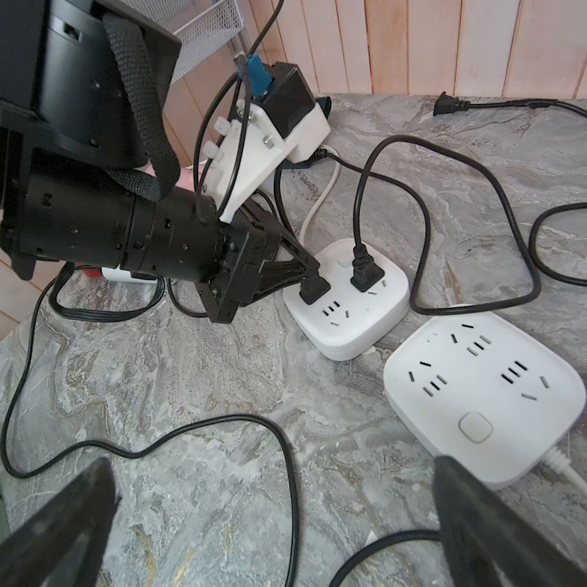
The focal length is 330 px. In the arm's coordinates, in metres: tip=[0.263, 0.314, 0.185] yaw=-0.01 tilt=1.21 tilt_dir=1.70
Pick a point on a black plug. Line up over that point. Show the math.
Black plug: at (368, 272)
Going straight down, the gripper lands at: (369, 545)
Offset right in the picture ≈ 0.037 m
Offset up in the picture ≈ 0.176 m
Picture right, in the arm's axes = (cos(yaw), sin(yaw)) = (cos(-0.01), sin(-0.01)) = (1.000, -0.010)
Picture up, in the arm's axes = (-sin(yaw), cos(yaw)) = (0.010, 1.000)
Move = offset right × picture right + offset up × picture up = 0.037 × (1.000, -0.010) + 0.176 × (0.010, 1.000) = (0.039, 0.176) m
Goal = tip + move = (0.263, 0.314) + (0.039, 0.176) = (0.302, 0.490) m
Distance to move = √(0.039² + 0.176²) = 0.180 m
Lined up to begin with (within 0.02 m)? 0.180 ≥ 0.02, so no
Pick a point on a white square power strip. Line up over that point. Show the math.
White square power strip: at (485, 394)
Going straight down, the gripper lands at: (369, 545)
Offset right in the picture ≈ 0.091 m
Offset up in the picture ≈ 0.070 m
Picture right, in the arm's axes = (cos(yaw), sin(yaw)) = (cos(-0.01), sin(-0.01)) = (1.000, -0.010)
Picture up, in the arm's axes = (-sin(yaw), cos(yaw)) = (0.010, 1.000)
Move = offset right × picture right + offset up × picture up = 0.091 × (1.000, -0.010) + 0.070 × (0.010, 1.000) = (0.092, 0.069) m
Goal = tip + move = (0.263, 0.314) + (0.092, 0.069) = (0.355, 0.383) m
Distance to move = √(0.092² + 0.069²) = 0.115 m
Lined up to begin with (within 0.02 m)? 0.115 ≥ 0.02, so no
